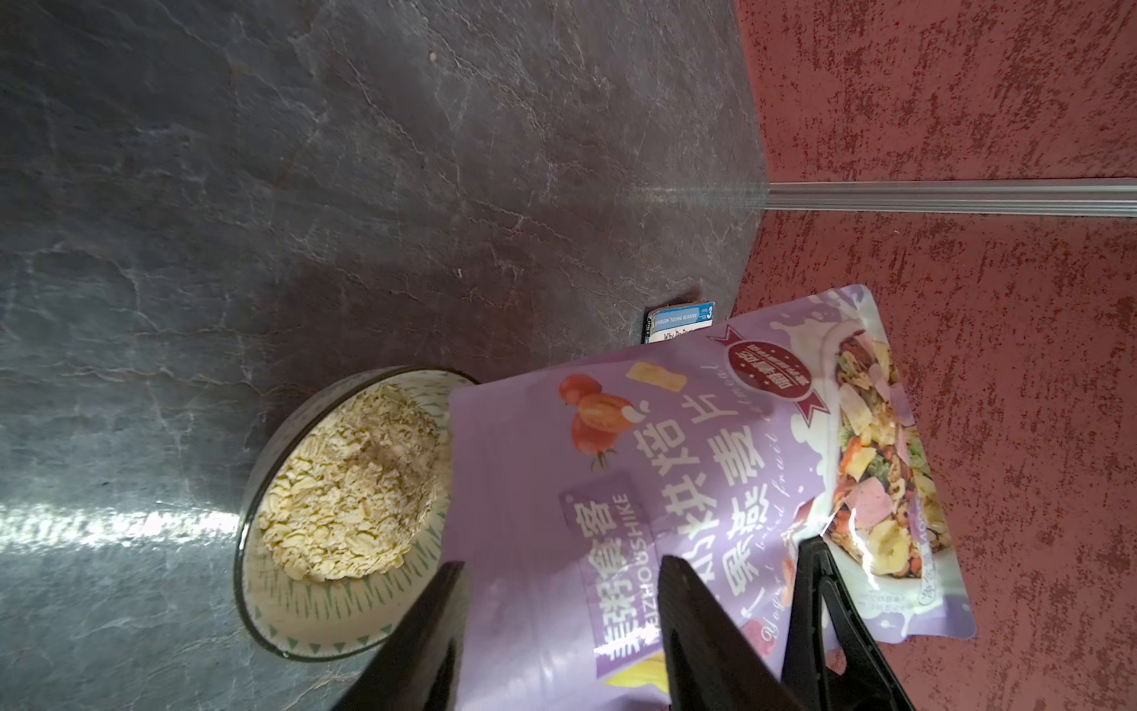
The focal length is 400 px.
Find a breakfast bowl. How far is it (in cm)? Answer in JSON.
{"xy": [317, 613], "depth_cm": 16.4}
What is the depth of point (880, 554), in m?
0.18
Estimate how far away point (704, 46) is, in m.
0.42
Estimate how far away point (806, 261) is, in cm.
71.3
